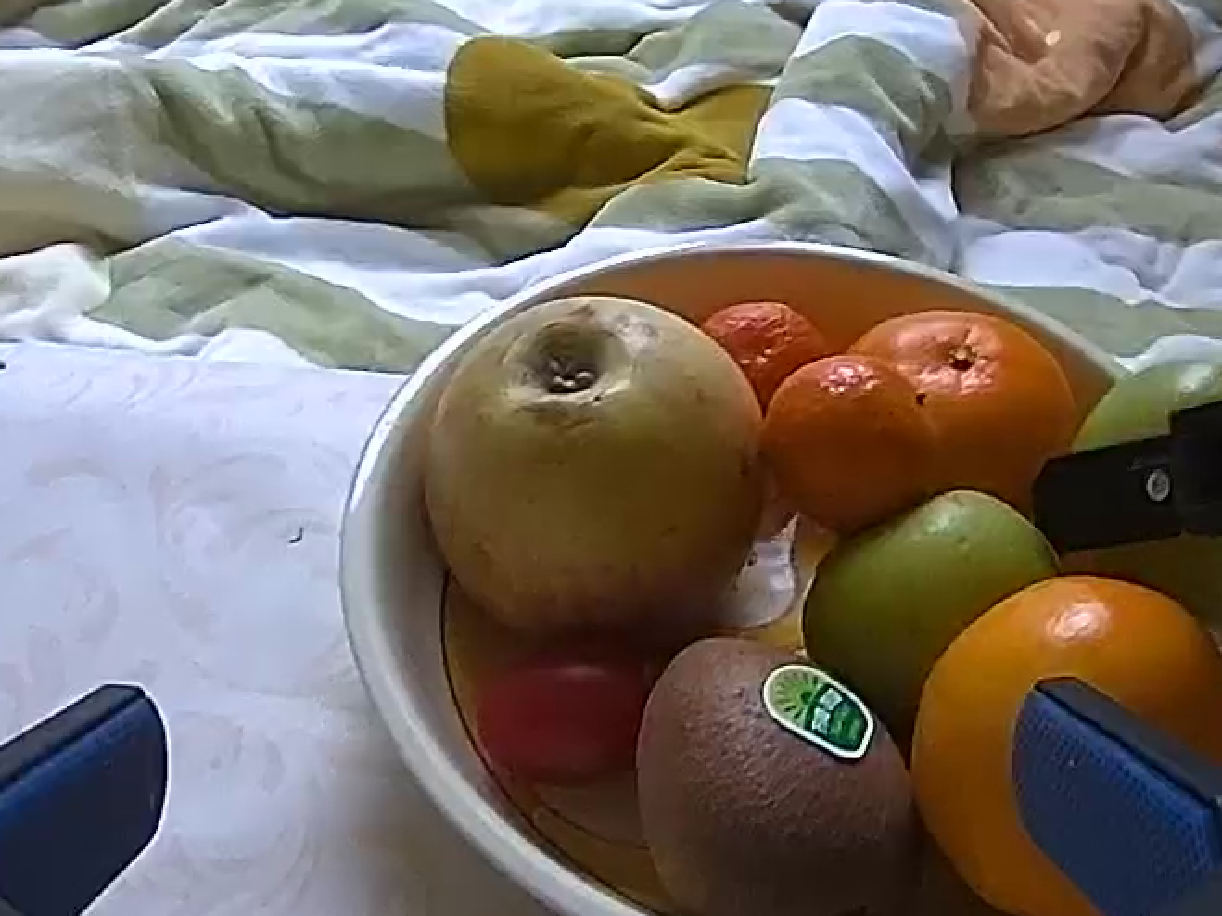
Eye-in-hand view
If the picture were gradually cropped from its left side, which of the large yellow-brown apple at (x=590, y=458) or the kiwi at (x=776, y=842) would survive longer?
The kiwi
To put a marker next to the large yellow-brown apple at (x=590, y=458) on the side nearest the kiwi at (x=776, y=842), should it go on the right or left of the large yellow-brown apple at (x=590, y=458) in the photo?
Right
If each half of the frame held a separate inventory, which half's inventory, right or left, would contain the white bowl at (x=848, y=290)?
Right
